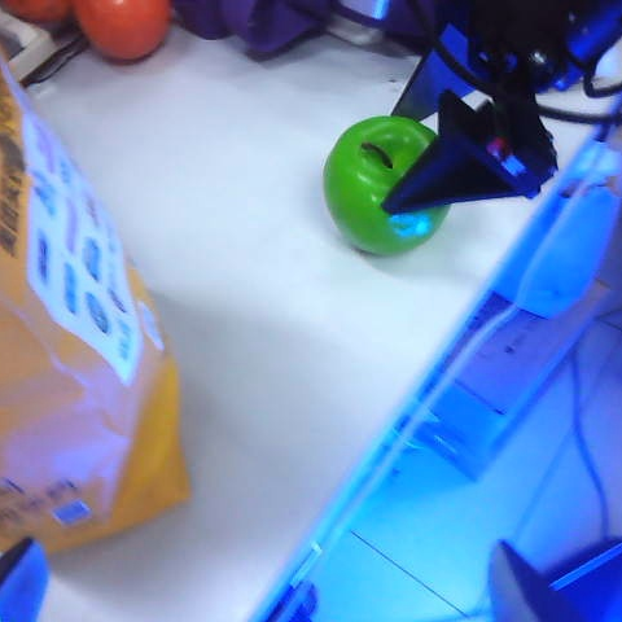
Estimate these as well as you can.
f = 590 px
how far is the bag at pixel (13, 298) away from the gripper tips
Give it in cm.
approximately 10.7cm
